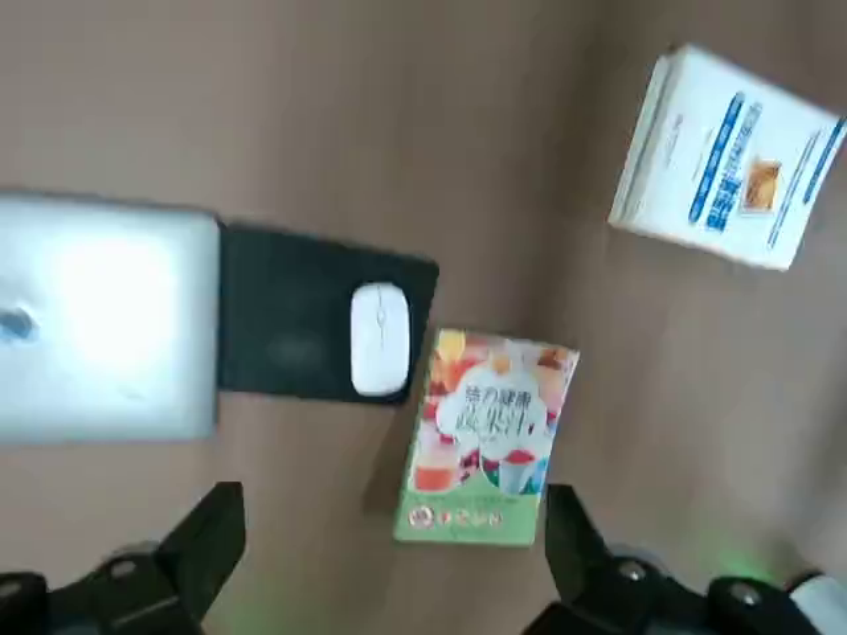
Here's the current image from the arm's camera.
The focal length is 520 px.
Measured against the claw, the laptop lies left.
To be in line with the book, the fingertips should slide 0.070m to the right.
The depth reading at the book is 0.574m.
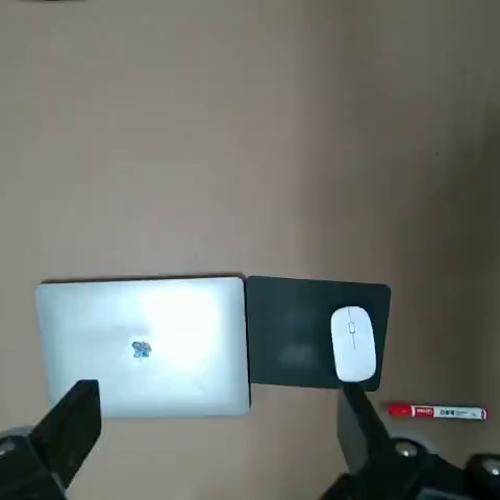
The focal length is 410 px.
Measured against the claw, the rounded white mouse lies right.
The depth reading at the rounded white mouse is 0.565m.
